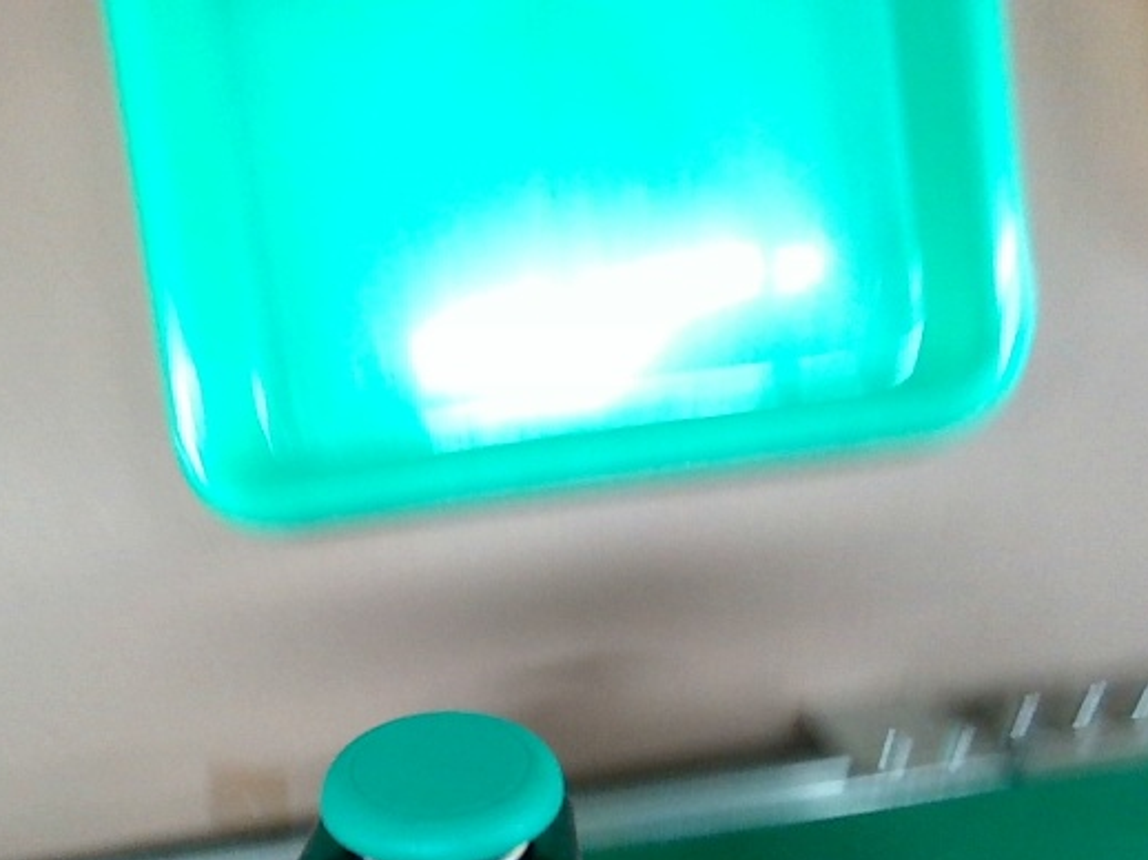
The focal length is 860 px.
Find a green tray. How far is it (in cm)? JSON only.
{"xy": [477, 249], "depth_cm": 27.8}
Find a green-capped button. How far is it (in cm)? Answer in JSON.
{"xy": [433, 792], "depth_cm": 13.4}
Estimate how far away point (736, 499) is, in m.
0.273
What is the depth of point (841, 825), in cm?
21.0
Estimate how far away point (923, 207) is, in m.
0.255
